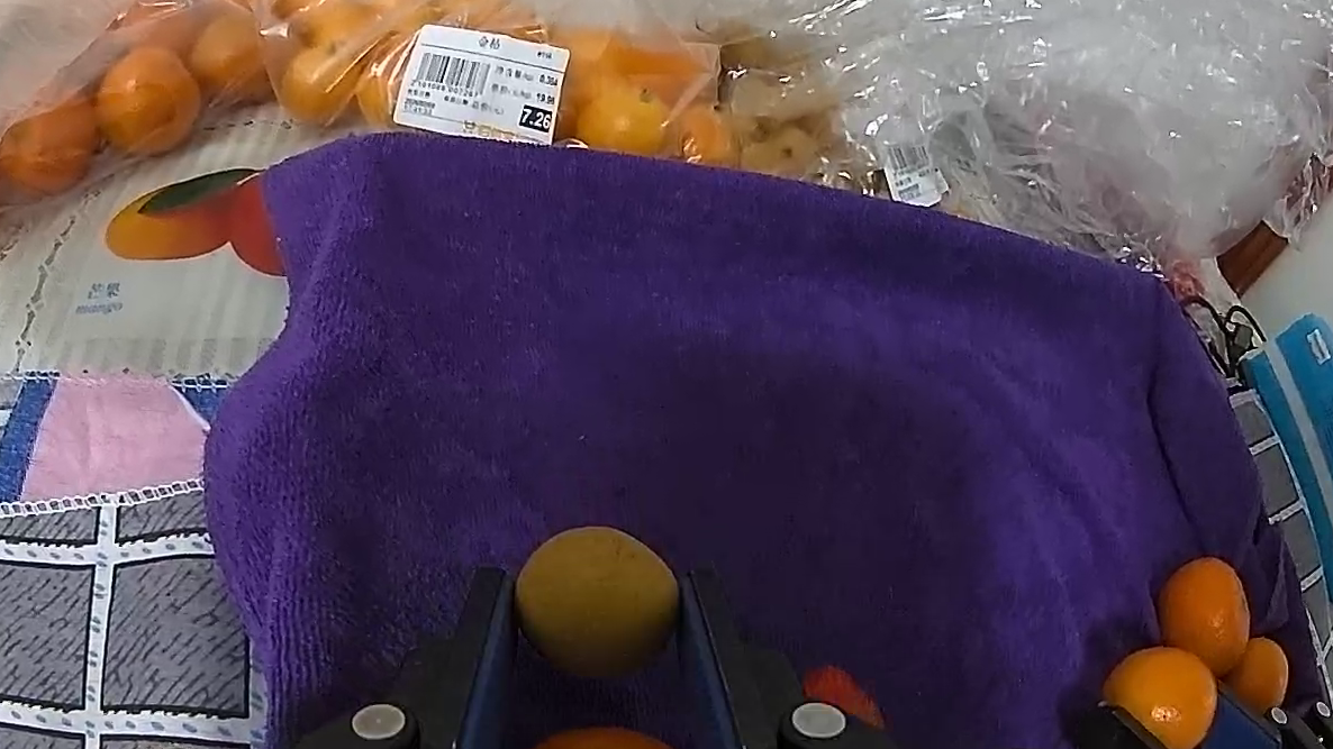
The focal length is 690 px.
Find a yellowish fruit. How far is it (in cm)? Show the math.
Position in the image: (594, 599)
Edges: (547, 540), (646, 660)
Size in pixels = sqrt((646 - 547)**2 + (660 - 540)**2) = 156 px
Real size ~ 2.6 cm
Depth = focal length * real size / size in pixels = 690 * 2.6 / 156 = 11.5 cm
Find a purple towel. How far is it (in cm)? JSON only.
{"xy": [718, 367], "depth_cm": 18.7}
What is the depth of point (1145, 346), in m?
0.229
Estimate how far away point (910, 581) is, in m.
0.163
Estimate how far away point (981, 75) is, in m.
0.198
